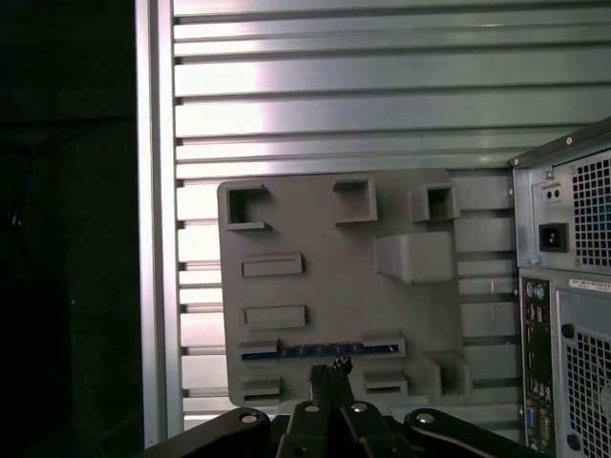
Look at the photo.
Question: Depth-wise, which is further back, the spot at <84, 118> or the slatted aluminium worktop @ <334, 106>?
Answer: The spot at <84, 118> is farther.

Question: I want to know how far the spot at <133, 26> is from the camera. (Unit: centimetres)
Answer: About 119.1 centimetres from the camera.

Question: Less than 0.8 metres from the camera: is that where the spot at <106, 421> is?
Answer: no

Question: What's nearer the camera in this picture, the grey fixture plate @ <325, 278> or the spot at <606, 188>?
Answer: The spot at <606, 188> is closer to the camera.

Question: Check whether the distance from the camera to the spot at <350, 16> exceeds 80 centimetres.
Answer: no

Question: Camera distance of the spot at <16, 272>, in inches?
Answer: Roughly 44.9 inches.

